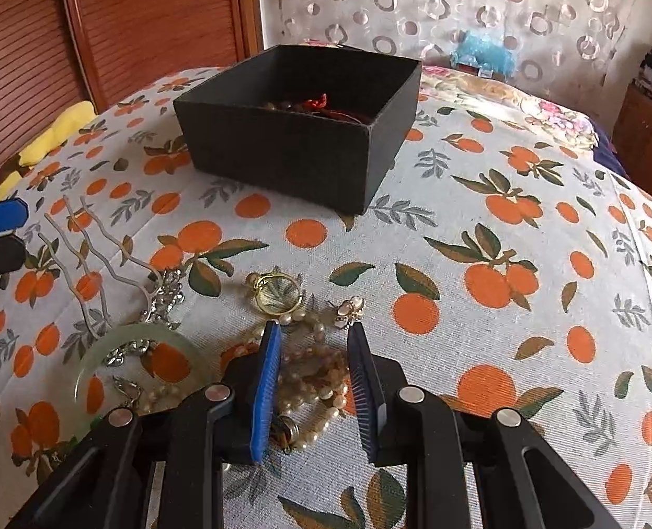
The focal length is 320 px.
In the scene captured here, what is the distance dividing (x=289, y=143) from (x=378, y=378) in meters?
0.120

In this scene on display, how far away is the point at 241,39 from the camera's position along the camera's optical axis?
107.4 cm

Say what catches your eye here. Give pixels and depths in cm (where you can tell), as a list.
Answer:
- black box (285, 157): 16.3 cm
- pale green bangle (133, 335)
- silver chain (164, 298)
- gold ring (277, 296)
- insect brooch (350, 309): 13.7 cm
- pearl necklace (316, 382)

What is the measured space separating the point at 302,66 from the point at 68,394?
0.281m

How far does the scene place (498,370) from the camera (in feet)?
0.391

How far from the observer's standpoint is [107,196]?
0.648 feet

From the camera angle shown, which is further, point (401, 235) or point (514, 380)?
point (401, 235)

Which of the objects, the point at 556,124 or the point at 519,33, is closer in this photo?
the point at 556,124

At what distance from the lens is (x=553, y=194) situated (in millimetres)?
190

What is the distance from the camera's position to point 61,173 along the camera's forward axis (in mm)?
228

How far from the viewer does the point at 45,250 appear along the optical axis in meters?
0.167

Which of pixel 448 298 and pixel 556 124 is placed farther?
pixel 556 124

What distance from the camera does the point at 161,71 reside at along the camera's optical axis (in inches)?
31.84

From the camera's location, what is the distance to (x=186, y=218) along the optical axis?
17.9cm

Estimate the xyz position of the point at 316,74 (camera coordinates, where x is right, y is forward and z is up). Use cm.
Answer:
(-0.7, 23.2, 15.6)

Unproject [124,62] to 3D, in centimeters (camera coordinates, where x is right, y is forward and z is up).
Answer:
(-58.6, 66.4, 58.9)

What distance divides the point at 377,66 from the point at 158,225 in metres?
0.192

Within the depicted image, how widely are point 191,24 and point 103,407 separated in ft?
3.928
